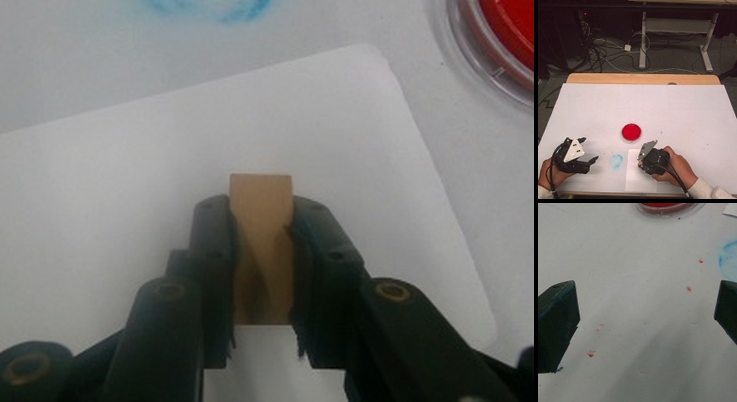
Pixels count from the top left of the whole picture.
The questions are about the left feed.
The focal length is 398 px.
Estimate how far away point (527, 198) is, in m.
0.12
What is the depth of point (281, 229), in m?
0.09
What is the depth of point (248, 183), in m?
0.10
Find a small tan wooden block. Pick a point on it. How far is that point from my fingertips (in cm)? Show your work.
Where the fingertips would meet: at (256, 242), depth ≈ 11.2 cm
Small tan wooden block: at (260, 247), depth ≈ 9.2 cm
Ahead = object depth − fingertip depth = 9.2 − 11.2 = -2.0 cm
Right of the fingertips ≈ -0.1 cm
Down from the fingertips ≈ 0.0 cm
Total distance = √(ahead² + right² + down²) = √((-2.0)² + (-0.1)² + 0.0²) = 2.0 cm
